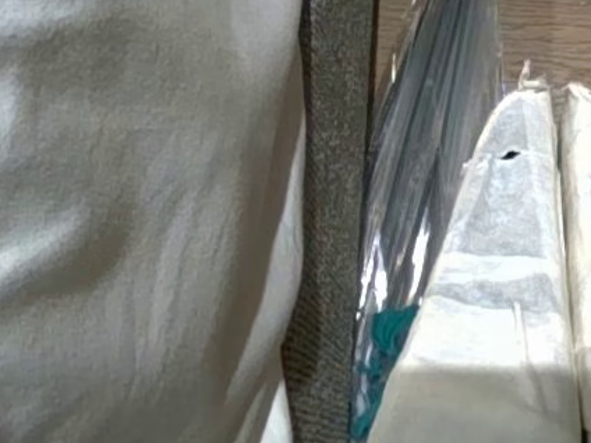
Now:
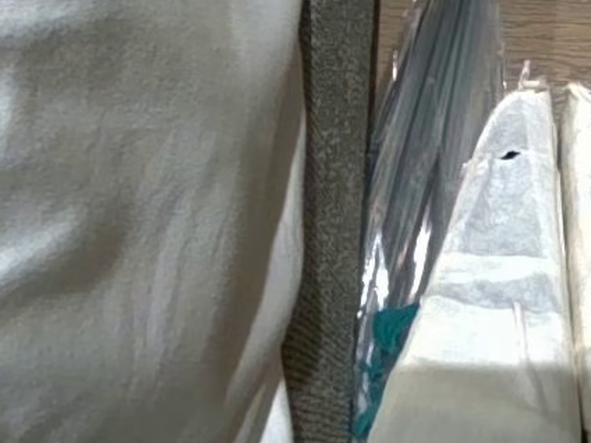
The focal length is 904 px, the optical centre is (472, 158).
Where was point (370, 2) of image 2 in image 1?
[369, 3]
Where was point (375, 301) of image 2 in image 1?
[374, 302]
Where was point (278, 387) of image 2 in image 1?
[277, 388]
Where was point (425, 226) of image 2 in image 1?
[424, 227]
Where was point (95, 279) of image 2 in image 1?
[97, 278]
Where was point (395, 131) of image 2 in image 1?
[394, 133]
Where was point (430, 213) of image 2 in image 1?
[428, 214]
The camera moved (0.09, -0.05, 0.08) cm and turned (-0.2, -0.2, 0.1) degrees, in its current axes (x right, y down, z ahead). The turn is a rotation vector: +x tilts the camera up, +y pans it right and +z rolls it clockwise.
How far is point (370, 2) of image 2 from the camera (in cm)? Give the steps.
In image 1: (369, 3)
Lens distortion: small
Corrected for the turn = (369, 3) rotated by (0.2, 0.2, -0.1) degrees = (372, 0)
Parallax in x = 372 - 370 = 2 px, too small to triangulate
Estimated depth: about 58.2 cm
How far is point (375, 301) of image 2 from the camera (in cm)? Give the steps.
In image 1: (374, 302)
Lens distortion: small
Corrected for the turn = (374, 302) rotated by (0.2, 0.2, -0.1) degrees = (377, 299)
Parallax in x = 377 - 375 = 2 px, too small to triangulate
Estimated depth: about 60.7 cm
